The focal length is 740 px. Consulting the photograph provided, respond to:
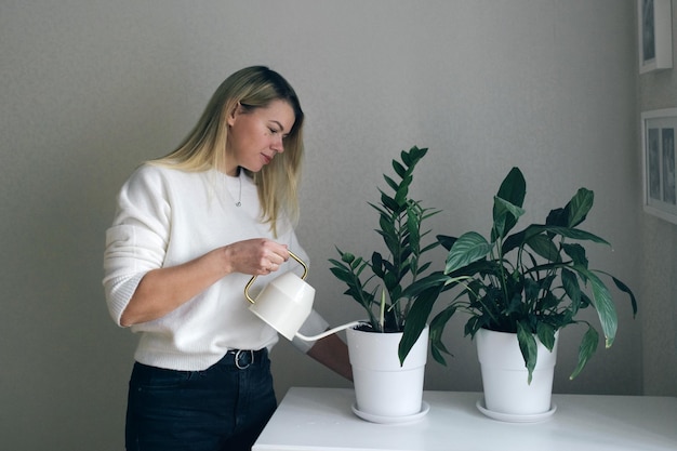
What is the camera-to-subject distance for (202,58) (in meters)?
2.06

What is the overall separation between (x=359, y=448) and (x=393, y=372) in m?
0.19

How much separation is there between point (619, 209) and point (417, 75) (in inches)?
25.0

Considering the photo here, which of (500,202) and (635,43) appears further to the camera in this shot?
(635,43)

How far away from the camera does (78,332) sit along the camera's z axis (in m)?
2.16

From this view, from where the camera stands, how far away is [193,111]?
82.1 inches

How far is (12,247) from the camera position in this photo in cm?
217

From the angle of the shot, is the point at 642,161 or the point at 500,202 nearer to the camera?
the point at 500,202

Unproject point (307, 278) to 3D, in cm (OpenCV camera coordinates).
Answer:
(-9, 15, 207)

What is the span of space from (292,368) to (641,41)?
4.09 feet

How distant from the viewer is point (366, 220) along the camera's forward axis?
204 centimetres

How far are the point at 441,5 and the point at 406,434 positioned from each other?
1.12m

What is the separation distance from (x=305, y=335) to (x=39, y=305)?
2.76 feet

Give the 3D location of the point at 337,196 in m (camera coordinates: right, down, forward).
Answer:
(0.00, -0.08, 2.05)

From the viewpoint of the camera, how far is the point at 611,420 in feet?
5.19

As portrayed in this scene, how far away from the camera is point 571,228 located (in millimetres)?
1493

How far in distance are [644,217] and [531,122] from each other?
1.23 feet

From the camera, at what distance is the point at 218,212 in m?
1.76

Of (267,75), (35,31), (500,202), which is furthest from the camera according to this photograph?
(35,31)

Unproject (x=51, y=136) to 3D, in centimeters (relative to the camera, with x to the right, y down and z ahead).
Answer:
(-83, -26, 214)

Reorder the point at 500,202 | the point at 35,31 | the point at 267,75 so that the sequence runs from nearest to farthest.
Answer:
the point at 500,202
the point at 267,75
the point at 35,31

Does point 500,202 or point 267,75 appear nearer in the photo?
point 500,202

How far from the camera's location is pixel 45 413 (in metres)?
2.19
